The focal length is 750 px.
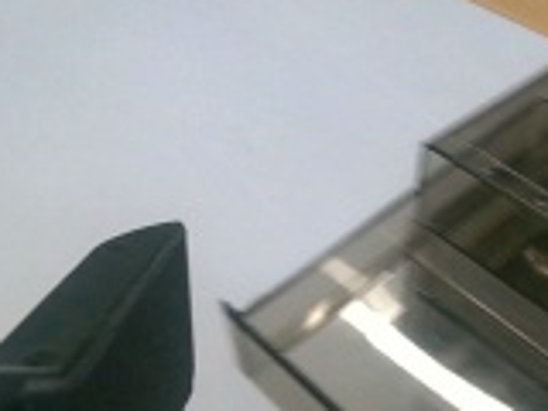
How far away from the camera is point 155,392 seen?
0.085 meters

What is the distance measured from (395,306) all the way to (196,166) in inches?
5.16

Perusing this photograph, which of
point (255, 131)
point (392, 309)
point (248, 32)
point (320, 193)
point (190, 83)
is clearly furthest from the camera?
point (248, 32)

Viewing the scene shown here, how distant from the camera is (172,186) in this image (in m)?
0.370

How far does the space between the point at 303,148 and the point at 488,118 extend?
0.532ft

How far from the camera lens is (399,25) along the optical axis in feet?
1.570

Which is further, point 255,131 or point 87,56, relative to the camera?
point 87,56

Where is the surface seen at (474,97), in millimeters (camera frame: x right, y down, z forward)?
(115, -62, 417)

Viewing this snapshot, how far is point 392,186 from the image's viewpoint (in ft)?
1.197

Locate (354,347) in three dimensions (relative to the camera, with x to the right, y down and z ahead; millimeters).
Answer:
(33, 57, 295)

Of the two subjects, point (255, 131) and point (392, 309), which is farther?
point (255, 131)

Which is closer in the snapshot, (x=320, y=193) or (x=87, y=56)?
(x=320, y=193)

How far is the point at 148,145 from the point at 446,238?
205 mm

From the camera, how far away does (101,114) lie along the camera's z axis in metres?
0.416

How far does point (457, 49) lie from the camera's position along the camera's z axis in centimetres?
45.6

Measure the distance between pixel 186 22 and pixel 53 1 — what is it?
94 mm

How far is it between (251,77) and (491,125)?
22.6 cm

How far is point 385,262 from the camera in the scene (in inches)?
8.90

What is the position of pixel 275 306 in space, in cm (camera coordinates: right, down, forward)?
(0.1, 2.6, 19.4)

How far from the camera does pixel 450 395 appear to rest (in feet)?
0.900

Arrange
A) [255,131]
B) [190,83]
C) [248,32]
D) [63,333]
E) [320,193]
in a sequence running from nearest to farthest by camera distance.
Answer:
1. [63,333]
2. [320,193]
3. [255,131]
4. [190,83]
5. [248,32]

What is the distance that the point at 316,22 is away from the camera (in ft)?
1.586

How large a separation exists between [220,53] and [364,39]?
0.090m
